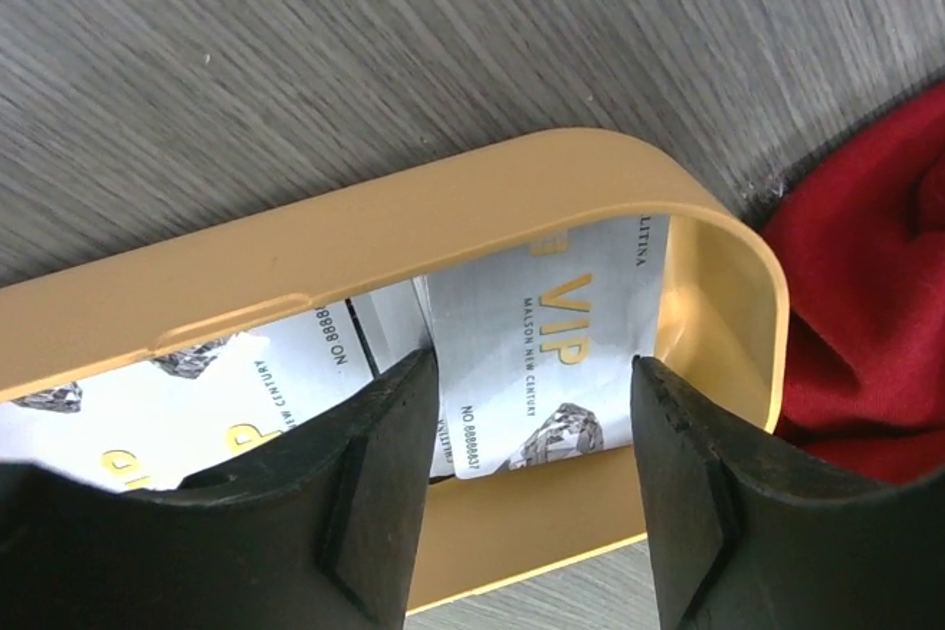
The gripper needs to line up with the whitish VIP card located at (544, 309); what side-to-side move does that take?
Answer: right 0.003 metres
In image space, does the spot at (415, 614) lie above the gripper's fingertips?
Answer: no
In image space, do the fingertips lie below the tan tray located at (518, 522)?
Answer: no
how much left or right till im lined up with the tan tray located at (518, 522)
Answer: left 0.004 metres
